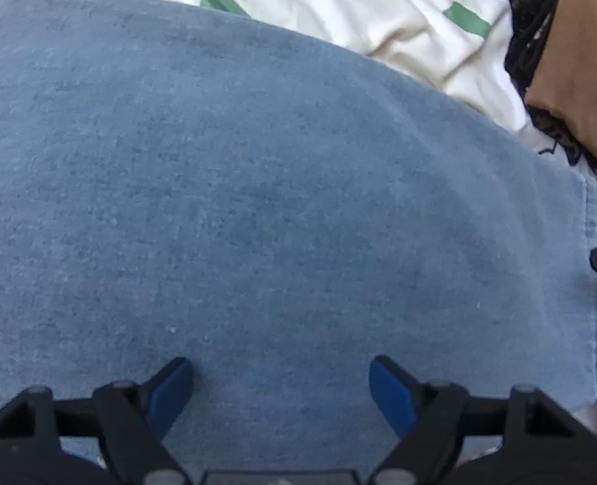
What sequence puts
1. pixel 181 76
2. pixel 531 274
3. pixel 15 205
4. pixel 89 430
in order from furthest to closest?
pixel 531 274 > pixel 181 76 > pixel 15 205 > pixel 89 430

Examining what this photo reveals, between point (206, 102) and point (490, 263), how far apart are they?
179 millimetres

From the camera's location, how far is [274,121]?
0.17m

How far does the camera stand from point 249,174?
0.16 metres

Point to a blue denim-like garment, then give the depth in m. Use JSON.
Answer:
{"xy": [189, 195], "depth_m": 0.150}

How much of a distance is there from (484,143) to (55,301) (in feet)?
0.81

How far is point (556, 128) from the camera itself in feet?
0.87

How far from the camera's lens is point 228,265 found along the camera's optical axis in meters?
0.15

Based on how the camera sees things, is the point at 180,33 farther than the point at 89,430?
Yes

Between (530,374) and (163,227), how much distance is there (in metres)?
0.24

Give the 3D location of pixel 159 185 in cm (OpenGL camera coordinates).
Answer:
(-5.4, 2.3, -14.5)

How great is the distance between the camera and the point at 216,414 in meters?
0.14

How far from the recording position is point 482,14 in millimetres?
270

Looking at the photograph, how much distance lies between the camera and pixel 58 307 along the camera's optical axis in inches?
4.92

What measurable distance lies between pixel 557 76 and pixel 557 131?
48mm

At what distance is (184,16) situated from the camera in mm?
157

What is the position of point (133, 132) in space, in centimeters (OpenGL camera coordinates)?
(-6.6, 4.5, -14.3)

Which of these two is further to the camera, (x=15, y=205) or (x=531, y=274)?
(x=531, y=274)
